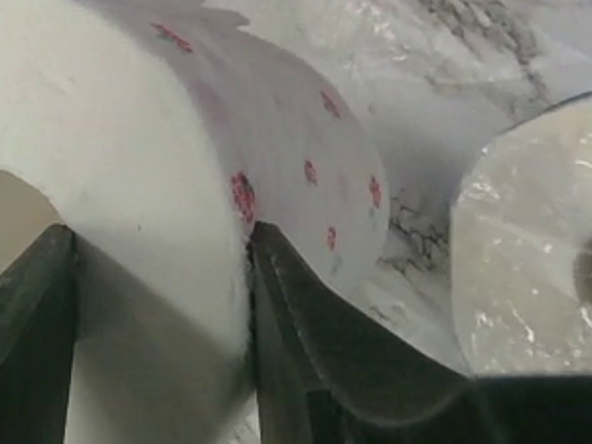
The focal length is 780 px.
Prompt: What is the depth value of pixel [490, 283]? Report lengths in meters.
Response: 0.247

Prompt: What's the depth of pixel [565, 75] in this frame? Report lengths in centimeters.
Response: 33.2

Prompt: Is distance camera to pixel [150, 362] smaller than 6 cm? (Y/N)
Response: N

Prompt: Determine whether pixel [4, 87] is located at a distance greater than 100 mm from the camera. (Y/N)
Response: Y

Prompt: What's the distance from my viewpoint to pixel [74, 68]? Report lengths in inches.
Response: 5.1

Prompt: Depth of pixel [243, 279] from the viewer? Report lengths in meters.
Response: 0.129

